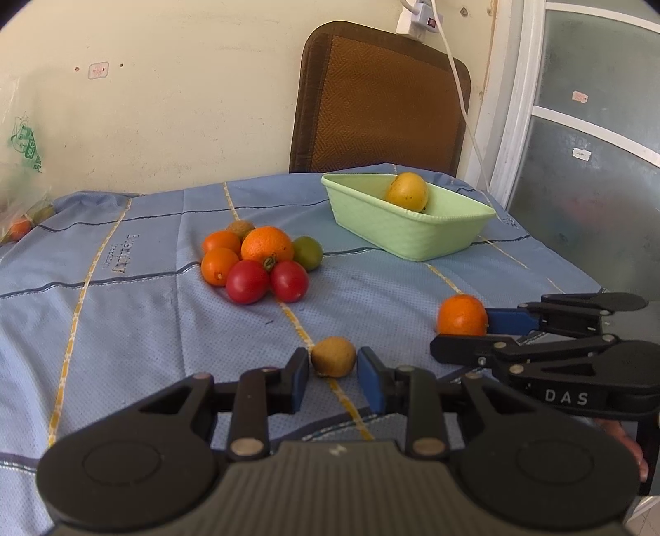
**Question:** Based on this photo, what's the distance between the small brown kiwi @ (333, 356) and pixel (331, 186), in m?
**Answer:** 0.220 m

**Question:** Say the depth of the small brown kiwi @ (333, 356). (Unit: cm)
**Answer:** 15.4 cm

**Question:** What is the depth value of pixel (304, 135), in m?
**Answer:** 0.444 m

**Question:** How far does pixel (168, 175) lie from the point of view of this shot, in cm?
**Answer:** 40.1 cm

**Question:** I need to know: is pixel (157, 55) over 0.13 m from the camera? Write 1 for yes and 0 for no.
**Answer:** 1

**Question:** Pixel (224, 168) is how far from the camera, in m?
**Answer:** 0.436 m

